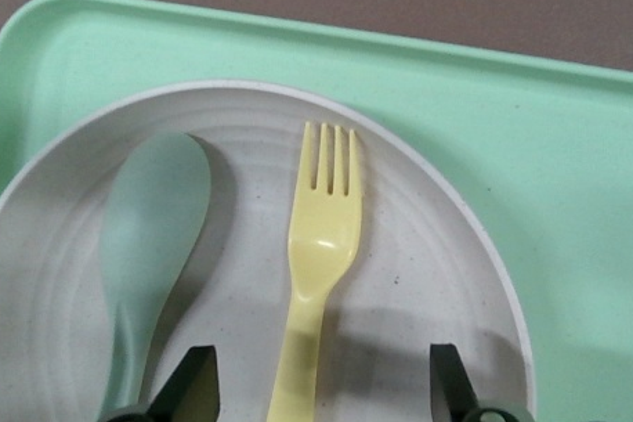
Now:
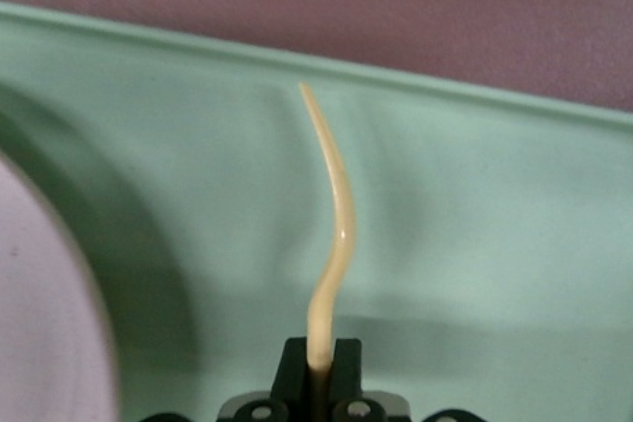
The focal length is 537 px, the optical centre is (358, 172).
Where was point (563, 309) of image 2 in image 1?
out of view
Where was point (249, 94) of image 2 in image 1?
[606, 120]
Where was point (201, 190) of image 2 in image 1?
[554, 210]
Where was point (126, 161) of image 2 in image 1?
[482, 182]
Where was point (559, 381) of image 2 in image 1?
out of view
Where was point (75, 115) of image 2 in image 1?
[437, 139]
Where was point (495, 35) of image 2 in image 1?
out of view
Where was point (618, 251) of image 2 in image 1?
out of view
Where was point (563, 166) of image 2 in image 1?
out of view
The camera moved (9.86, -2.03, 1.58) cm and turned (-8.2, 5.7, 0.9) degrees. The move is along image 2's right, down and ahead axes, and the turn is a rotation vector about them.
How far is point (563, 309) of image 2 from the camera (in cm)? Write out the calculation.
Same point in image 1: out of view, so can't triangulate
Estimated depth ≈ 17.2 cm
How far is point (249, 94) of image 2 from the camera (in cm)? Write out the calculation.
Same point in image 1: (606, 120)
Lens distortion: small
With the camera's turn undone = (606, 120) rotated by (8.2, -5.7, -0.9) degrees = (547, 41)
Disparity in x = 547 − 249 = 298 px
Pixels from centre = 547 − 358 = 189 px
Depth = (focal length × move right − pixels from centre × move ahead) / disparity = (537 × 9.86 − 189 × 1.58) / 298 = (5294.82 − 298.62) / 298 = 4996.2 / 298 = 16.8 cm
